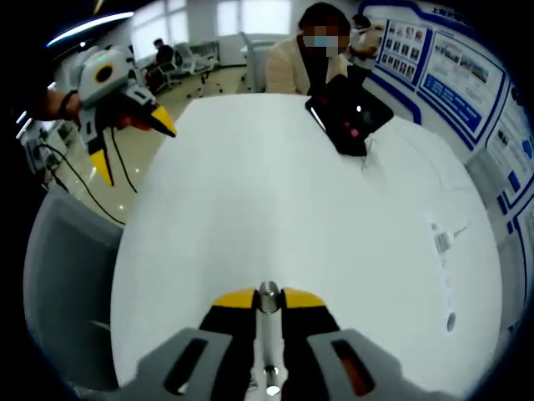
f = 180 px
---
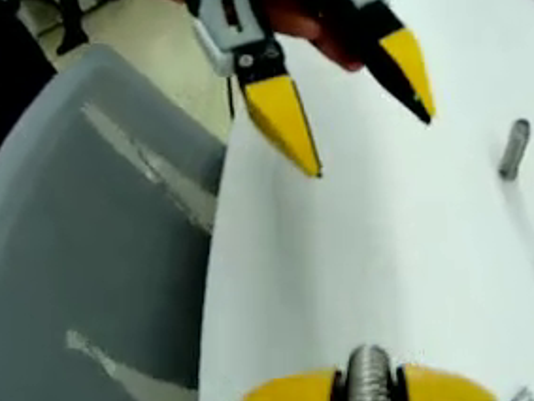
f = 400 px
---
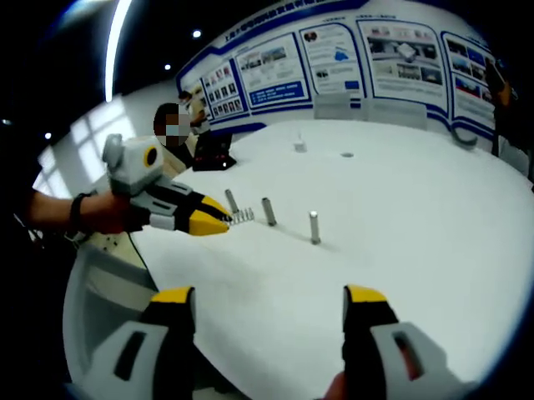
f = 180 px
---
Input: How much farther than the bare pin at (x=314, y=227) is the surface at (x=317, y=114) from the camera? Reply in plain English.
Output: About 153.3 centimetres.
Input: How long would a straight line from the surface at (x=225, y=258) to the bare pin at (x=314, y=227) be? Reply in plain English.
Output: I'd say 15.7 centimetres.
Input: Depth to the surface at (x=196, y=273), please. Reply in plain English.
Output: Its depth is about 27.1 centimetres.
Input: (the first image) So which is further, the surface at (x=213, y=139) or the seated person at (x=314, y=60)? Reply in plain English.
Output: The farther one is the seated person at (x=314, y=60).
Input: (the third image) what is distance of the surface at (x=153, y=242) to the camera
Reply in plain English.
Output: Estimated at 37.2 centimetres.
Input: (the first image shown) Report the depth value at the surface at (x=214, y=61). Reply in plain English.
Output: The camera is 160.5 centimetres from the surface at (x=214, y=61).
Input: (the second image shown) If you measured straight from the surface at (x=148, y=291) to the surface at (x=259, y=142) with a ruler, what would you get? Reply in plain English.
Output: That's roughly 16.4 centimetres.
